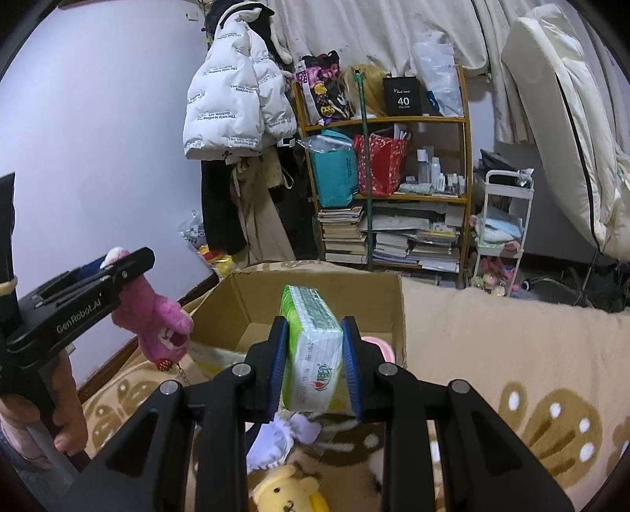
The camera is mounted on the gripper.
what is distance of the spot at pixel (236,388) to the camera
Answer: Roughly 0.069 m
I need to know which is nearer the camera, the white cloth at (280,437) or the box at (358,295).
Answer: The white cloth
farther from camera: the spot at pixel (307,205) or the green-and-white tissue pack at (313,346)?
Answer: The spot at pixel (307,205)
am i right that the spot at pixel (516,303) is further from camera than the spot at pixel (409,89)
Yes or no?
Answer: No
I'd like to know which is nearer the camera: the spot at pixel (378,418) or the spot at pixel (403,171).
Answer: The spot at pixel (378,418)
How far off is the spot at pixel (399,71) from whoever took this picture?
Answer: Roughly 0.738 m
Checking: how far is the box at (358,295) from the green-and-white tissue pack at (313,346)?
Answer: Roughly 0.225 m
